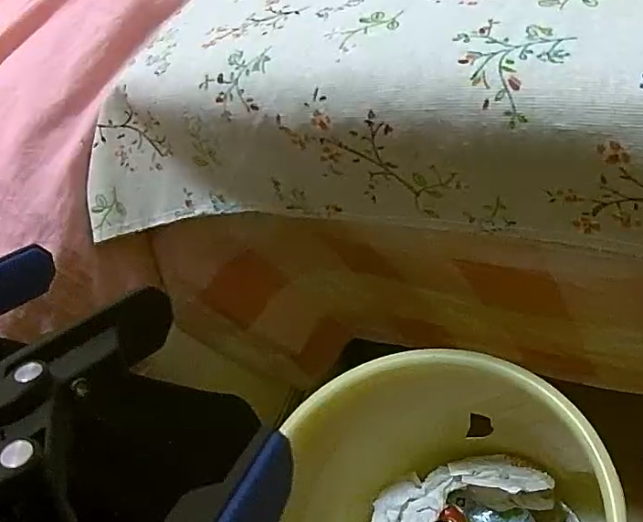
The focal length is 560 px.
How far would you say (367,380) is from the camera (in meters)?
0.332

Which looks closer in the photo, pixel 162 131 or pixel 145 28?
pixel 162 131

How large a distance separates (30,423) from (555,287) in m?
0.237

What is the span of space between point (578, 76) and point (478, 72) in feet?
0.115

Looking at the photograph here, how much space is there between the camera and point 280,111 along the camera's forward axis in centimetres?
23.6

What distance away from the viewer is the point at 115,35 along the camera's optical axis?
1.092 feet

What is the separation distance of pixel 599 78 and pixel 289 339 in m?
0.343

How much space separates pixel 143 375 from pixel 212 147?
0.171m

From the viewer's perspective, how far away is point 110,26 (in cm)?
33.3

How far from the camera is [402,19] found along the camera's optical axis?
221 mm

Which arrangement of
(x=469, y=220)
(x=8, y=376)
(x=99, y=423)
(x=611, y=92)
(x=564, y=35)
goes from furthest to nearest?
1. (x=99, y=423)
2. (x=469, y=220)
3. (x=564, y=35)
4. (x=611, y=92)
5. (x=8, y=376)

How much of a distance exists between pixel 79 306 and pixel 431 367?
214mm

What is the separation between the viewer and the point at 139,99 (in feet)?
0.973

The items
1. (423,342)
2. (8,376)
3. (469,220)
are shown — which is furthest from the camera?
(423,342)

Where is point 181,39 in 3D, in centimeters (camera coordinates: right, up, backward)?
(-8.7, 12.5, -30.2)

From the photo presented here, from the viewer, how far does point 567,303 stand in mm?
267

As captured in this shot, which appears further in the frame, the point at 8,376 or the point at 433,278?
the point at 433,278

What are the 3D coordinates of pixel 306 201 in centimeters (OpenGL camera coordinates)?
(-0.8, 2.9, -27.9)

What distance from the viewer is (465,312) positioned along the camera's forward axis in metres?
0.348

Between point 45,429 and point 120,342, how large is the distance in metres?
0.037

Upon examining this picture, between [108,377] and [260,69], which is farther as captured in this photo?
[260,69]

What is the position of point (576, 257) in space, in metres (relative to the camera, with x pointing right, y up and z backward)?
(0.109, 0.002, -0.225)

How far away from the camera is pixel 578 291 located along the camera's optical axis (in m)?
0.251
